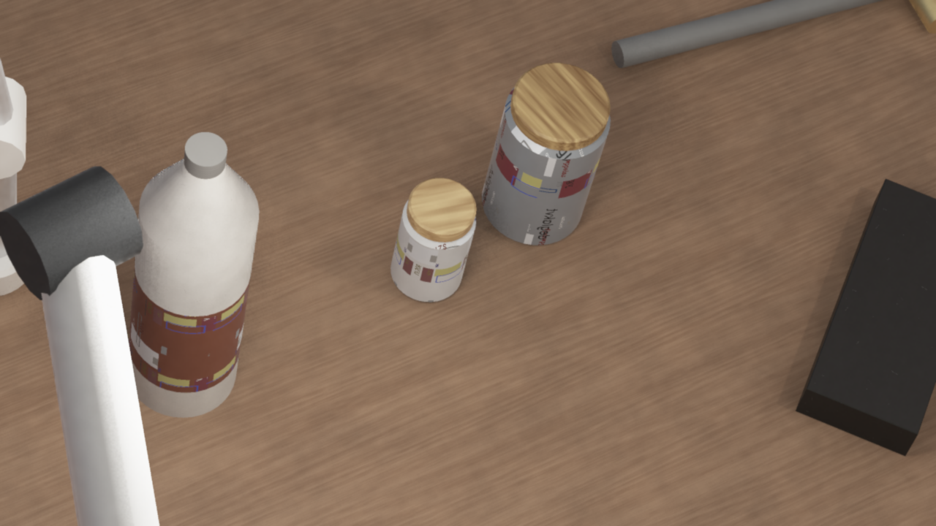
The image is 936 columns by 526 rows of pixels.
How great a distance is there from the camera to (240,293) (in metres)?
2.050

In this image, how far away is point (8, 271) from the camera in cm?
217.9

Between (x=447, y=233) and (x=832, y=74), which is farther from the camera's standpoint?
(x=832, y=74)

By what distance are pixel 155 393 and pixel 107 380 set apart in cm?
55.8

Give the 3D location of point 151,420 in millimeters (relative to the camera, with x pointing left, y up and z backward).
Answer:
(251, -125, -2163)

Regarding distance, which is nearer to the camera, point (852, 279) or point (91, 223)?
point (91, 223)

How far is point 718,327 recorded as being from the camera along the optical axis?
228.9 cm

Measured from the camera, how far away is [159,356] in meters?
2.096

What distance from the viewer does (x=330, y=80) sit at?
236.9 cm

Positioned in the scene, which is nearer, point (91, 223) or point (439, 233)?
point (91, 223)

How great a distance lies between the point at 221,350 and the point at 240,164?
258mm

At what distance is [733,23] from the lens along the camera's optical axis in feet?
8.001

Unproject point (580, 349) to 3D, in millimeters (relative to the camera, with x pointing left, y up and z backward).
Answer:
(-93, -72, -2257)

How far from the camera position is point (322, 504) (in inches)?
84.42

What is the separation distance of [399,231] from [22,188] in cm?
32.1

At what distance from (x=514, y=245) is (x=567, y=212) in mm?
62

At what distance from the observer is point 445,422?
220.1 centimetres
